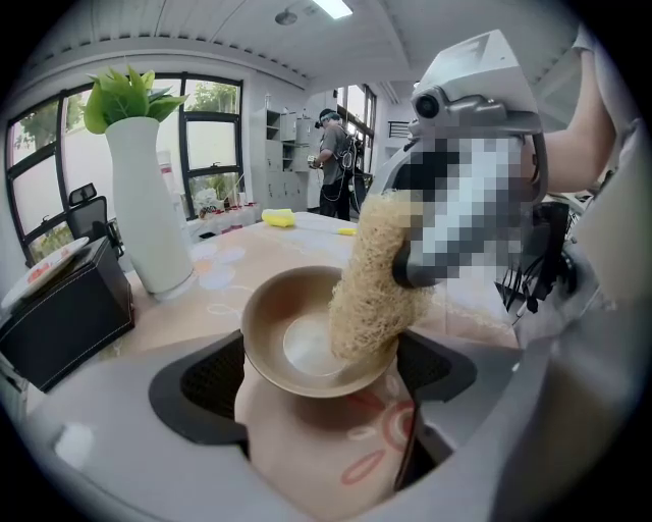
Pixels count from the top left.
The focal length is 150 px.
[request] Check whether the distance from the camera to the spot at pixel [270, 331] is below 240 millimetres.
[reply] Yes
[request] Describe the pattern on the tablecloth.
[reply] The tablecloth has a floral pattern on a pale peach background.
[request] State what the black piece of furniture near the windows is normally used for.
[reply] It is a chair, which is normally used for sitting on.
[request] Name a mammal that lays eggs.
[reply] The platypus is a mammal that lays eggs.
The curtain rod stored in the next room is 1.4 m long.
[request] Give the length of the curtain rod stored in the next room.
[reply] 1.4 m
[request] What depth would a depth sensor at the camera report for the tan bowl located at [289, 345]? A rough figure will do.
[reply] Approximately 119 millimetres
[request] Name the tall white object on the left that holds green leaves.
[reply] A vase
